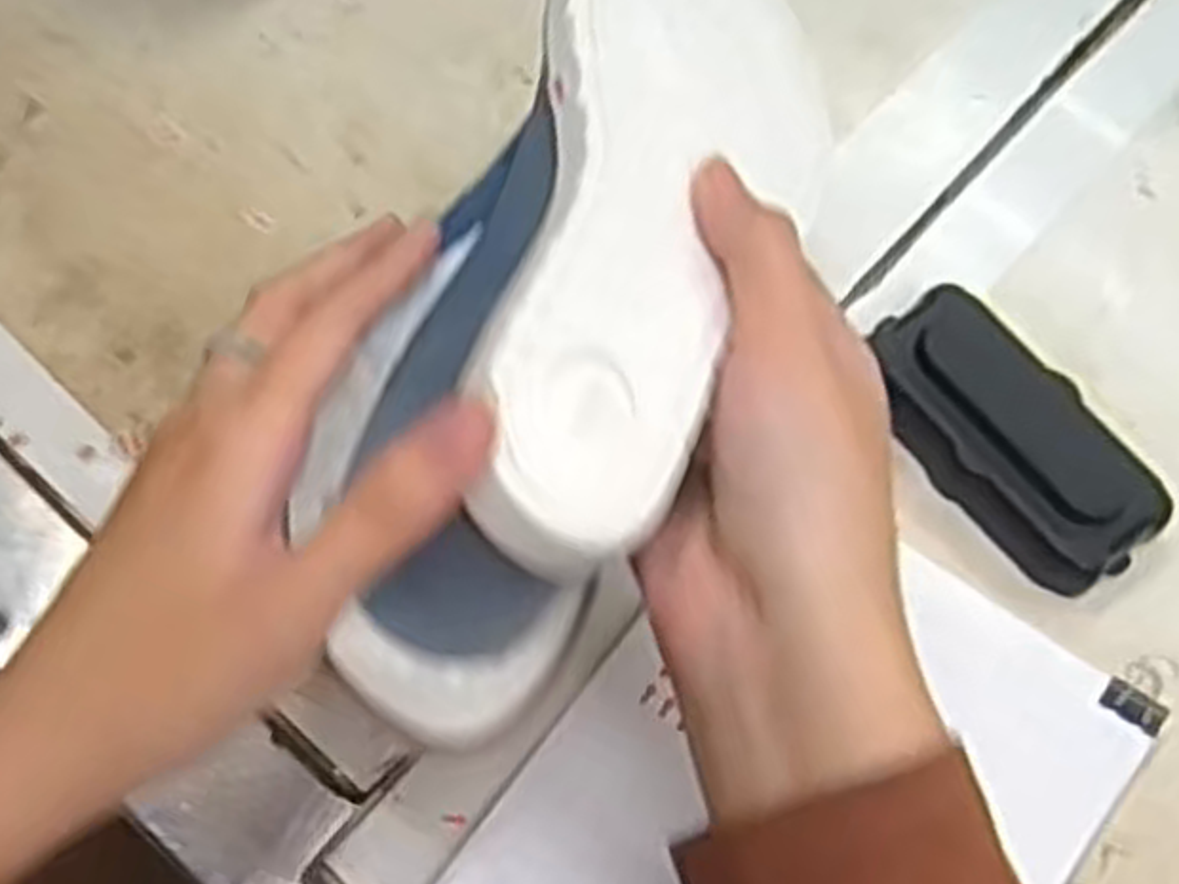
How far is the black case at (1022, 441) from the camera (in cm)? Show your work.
Opposite edges: (886, 320), (1129, 566)
Actual span ≈ 11.7 cm
Span in pixels = √((1129 - 886)² + (566 - 320)²) = 346 px
Focal length ≈ 1400 px
Depth = focal length × actual span / span in pixels = 1400 × 11.7 / 346 = 47.3 cm
